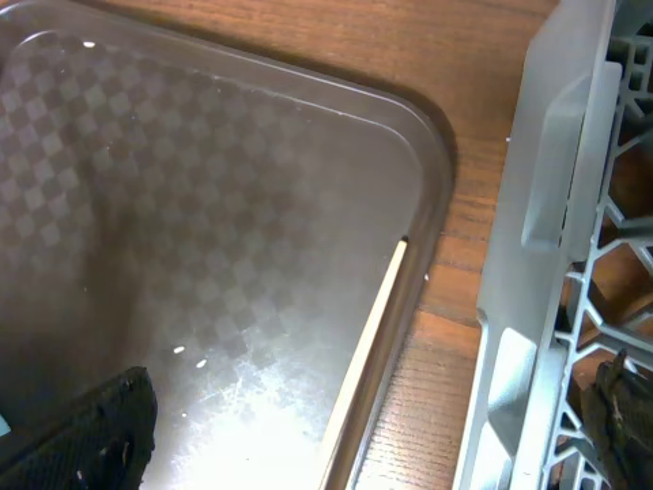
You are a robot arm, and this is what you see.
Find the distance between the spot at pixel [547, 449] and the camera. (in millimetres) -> 134 mm
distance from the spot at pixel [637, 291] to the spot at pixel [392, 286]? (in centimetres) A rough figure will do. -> 13 cm
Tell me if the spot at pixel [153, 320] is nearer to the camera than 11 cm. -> no
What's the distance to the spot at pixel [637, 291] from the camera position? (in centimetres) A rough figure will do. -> 21 cm
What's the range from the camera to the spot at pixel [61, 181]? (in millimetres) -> 279 mm
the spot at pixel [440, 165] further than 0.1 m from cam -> yes
